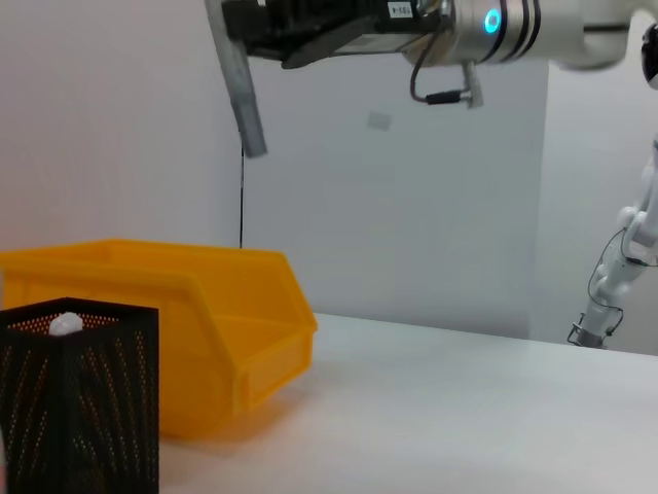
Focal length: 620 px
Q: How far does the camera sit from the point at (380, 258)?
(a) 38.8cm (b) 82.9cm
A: (b) 82.9cm
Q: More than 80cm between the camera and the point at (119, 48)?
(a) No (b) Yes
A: (a) No
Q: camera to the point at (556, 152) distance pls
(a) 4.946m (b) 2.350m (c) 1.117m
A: (b) 2.350m
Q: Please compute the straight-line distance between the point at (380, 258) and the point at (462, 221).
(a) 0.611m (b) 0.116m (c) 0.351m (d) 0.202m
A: (b) 0.116m
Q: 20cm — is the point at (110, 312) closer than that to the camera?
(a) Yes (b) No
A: (b) No
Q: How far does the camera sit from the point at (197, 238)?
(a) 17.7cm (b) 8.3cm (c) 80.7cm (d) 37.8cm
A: (c) 80.7cm
